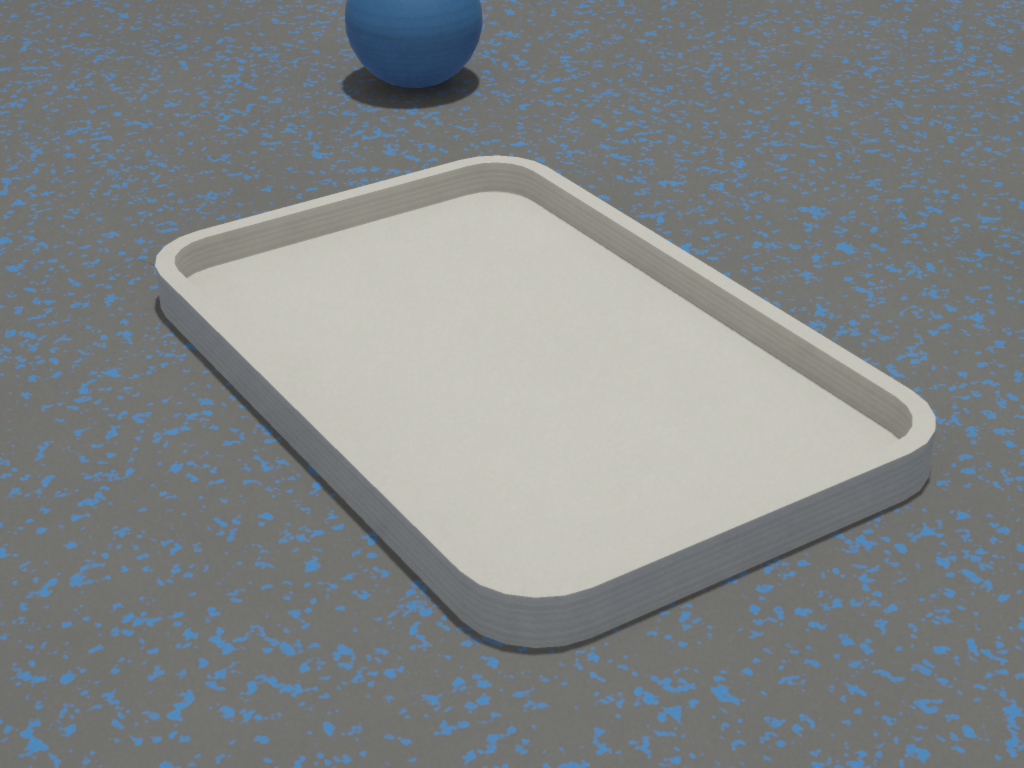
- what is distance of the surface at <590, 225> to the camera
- Roughly 437 millimeters
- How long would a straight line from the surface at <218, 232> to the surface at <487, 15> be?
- Roughly 203 millimeters
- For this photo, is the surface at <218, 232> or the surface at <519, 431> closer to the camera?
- The surface at <519, 431>
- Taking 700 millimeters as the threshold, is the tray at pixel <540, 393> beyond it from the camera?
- Nope
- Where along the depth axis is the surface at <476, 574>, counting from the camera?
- Roughly 304 millimeters
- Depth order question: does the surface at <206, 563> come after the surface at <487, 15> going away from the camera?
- Nope
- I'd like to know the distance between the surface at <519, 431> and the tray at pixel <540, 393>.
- Roughly 16 millimeters
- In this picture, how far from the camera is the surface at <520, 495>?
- Roughly 340 millimeters
